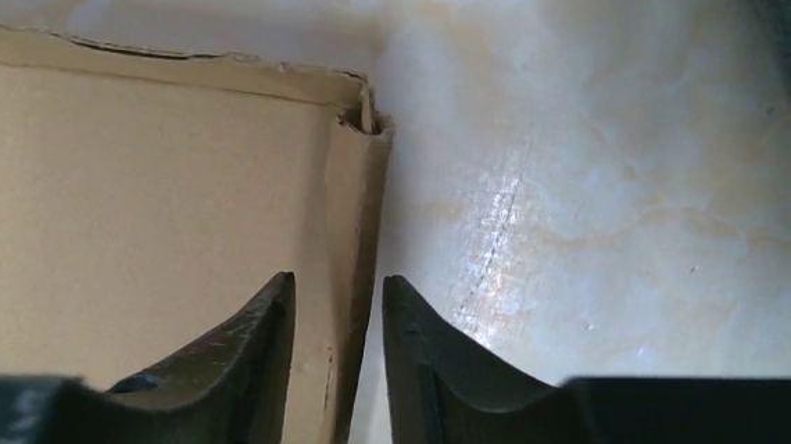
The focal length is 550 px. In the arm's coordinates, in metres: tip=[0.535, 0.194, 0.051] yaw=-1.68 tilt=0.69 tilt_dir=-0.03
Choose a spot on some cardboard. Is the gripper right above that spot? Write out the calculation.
Cardboard: at (104, 196)
Where the gripper would land: (338, 266)
Gap right in the picture ≈ -0.076 m
Gap up in the picture ≈ 0.021 m
Picture right, in the arm's axes = (cos(yaw), sin(yaw)) = (cos(-1.68), sin(-1.68)) = (-0.109, -0.994)
Picture up, in the arm's axes = (-sin(yaw), cos(yaw)) = (0.994, -0.109)
Move = gap right · picture right + gap up · picture up = -0.076 · (-0.109, -0.994) + 0.021 · (0.994, -0.109) = (0.029, 0.073) m
New position = tip + move = (0.535, 0.194) + (0.029, 0.073) = (0.564, 0.267) m
Distance to move = √(0.029² + 0.073²) = 0.079 m
Lined up (within 0.02 m)? 0.079 ≥ 0.02, so no
